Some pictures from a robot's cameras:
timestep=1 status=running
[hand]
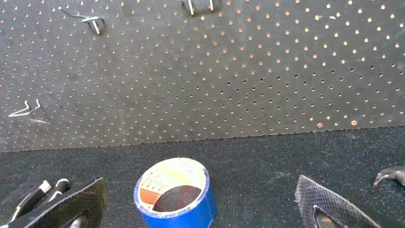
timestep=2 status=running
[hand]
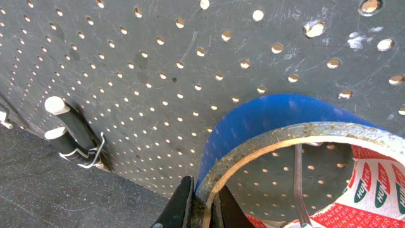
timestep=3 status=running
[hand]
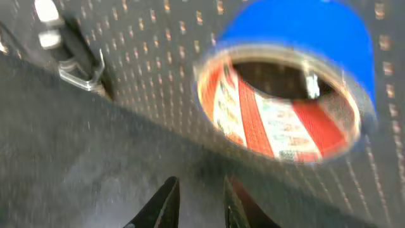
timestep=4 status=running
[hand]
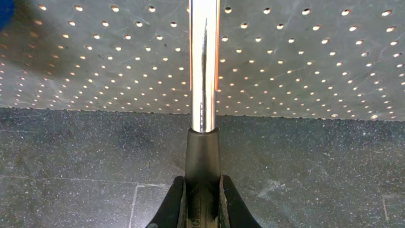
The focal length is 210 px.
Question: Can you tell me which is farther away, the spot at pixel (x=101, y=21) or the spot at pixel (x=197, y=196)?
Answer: The spot at pixel (x=101, y=21)

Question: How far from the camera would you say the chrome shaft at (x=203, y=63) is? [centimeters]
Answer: 7.2cm

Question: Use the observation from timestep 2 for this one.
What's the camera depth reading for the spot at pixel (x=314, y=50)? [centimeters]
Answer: 9.4cm

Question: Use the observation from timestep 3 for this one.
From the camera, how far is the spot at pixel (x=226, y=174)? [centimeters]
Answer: 30.5cm

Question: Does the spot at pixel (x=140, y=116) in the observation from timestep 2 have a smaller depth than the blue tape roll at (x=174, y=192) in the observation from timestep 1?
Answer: Yep

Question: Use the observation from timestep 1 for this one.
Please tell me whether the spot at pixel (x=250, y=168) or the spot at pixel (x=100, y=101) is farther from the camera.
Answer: The spot at pixel (x=100, y=101)

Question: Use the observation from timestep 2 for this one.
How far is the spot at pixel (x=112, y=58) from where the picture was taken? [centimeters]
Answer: 15.0cm

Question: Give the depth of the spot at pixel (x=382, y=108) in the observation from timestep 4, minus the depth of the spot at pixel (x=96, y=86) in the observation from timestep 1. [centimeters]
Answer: -12.3cm

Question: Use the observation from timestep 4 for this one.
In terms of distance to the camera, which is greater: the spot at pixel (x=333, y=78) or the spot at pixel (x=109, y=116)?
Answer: The spot at pixel (x=109, y=116)

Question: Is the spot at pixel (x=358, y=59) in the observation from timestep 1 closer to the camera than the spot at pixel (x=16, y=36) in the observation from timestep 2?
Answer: Nope

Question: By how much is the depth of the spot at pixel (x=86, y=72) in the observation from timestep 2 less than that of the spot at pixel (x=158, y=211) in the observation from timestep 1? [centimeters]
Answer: 9.5cm

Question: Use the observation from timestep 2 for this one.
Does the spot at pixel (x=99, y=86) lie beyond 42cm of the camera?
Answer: Nope

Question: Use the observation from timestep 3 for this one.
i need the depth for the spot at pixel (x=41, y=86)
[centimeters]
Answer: 35.5cm

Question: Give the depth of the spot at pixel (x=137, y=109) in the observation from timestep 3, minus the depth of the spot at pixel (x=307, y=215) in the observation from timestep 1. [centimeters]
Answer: 23.0cm

